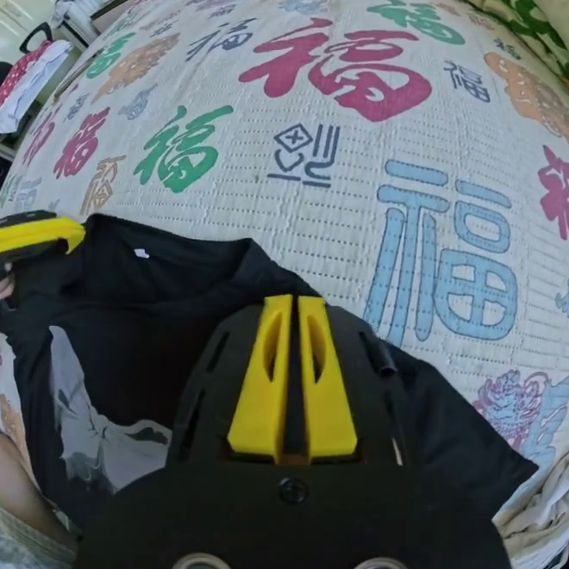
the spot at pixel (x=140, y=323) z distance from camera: 19.5cm
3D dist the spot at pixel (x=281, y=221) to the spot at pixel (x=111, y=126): 31.3cm
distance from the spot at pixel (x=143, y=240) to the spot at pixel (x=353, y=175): 19.1cm
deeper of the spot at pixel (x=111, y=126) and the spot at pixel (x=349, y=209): the spot at pixel (x=111, y=126)
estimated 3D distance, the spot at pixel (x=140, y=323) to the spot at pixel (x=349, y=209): 20.1cm
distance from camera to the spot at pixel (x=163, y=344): 18.9cm
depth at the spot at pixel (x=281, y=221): 18.8cm
